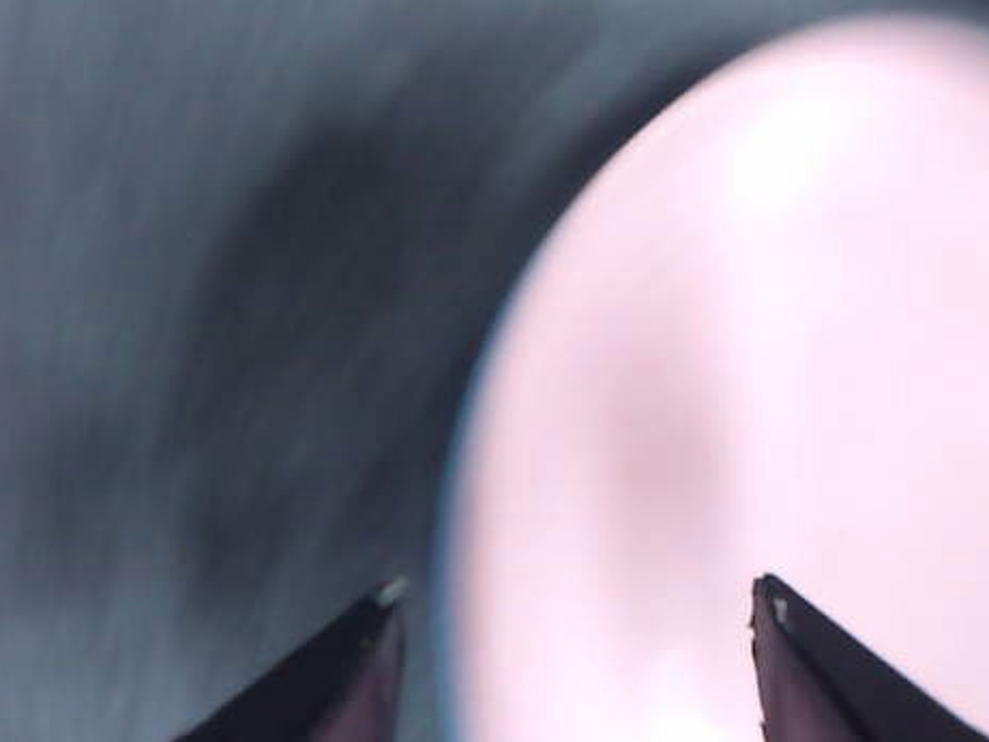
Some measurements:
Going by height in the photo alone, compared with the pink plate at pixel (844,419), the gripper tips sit lower.
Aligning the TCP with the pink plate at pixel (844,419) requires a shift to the right.
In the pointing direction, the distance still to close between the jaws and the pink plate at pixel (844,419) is 9.0 centimeters.
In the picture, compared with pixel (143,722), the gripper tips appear higher.
